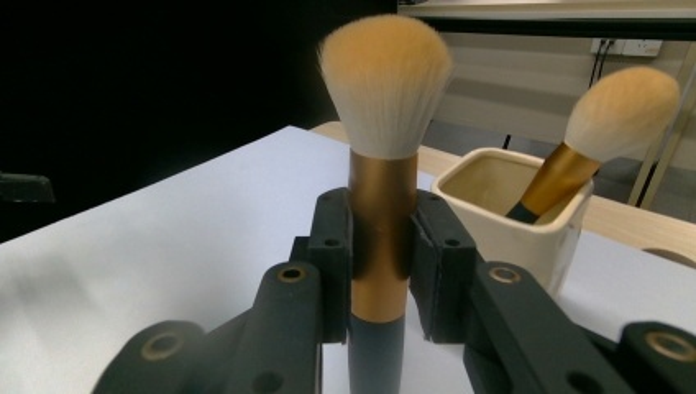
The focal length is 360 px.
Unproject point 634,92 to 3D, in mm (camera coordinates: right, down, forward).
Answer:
(147, -53, 181)

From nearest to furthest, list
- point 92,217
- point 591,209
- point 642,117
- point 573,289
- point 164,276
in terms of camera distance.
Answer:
point 642,117, point 573,289, point 164,276, point 591,209, point 92,217

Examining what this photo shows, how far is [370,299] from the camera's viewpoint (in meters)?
0.085

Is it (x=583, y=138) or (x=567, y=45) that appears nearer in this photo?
(x=583, y=138)

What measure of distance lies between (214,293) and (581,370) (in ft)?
1.050

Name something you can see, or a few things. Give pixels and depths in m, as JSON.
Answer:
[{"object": "makeup brush", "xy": [383, 105], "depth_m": 0.065}, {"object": "cream square cup", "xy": [514, 235], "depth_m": 0.193}]

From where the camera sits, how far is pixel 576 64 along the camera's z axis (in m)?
1.212

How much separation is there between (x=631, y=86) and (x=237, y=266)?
0.327 m

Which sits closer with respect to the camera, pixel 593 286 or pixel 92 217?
pixel 593 286

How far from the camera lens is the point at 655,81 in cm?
18.0

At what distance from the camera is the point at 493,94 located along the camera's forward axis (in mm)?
1466

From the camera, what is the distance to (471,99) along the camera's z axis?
1.539 m

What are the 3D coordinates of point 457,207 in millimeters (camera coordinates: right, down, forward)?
(66, 7, 213)

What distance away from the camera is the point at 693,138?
111.0cm

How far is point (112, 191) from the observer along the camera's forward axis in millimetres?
1146

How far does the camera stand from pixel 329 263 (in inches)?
2.60

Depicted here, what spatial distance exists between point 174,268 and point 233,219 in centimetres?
8.6

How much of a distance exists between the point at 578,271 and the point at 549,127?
1.272m
